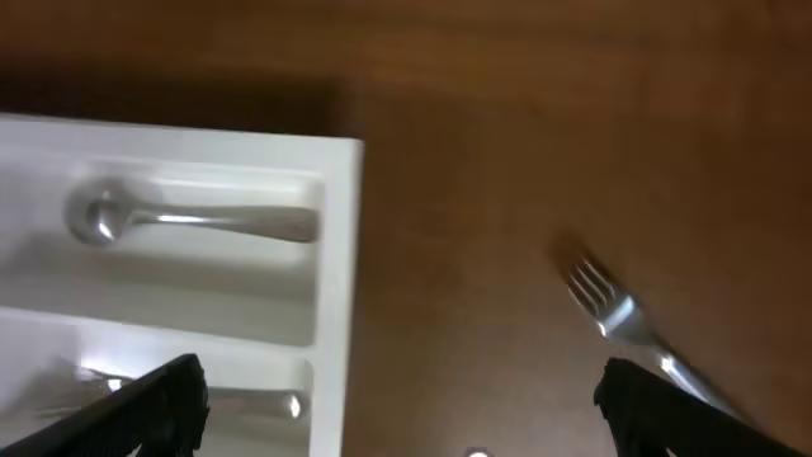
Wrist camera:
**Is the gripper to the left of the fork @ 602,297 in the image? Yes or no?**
yes

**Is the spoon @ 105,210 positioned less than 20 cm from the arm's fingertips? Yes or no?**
no

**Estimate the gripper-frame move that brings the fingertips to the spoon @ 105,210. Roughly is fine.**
It's 21 cm to the left, 4 cm down and 19 cm forward.

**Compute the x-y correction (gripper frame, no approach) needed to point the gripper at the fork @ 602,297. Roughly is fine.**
In gripper coordinates, pointing the fingers straight at the fork @ 602,297 calls for a shift of 12 cm to the right and 7 cm down.

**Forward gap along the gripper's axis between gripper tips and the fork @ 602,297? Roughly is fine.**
About 14 cm along the axis.

